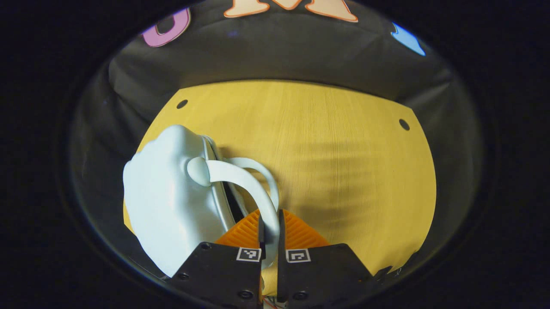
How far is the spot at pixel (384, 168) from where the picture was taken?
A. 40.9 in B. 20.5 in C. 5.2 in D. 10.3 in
D

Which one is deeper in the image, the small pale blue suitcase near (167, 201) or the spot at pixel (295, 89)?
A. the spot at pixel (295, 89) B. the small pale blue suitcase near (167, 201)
A

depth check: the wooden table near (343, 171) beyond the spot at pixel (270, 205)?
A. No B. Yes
B

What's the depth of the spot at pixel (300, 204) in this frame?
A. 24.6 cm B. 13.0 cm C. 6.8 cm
A

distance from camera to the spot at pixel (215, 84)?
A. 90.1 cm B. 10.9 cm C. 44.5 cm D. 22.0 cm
C

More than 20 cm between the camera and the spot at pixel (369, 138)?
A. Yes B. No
A

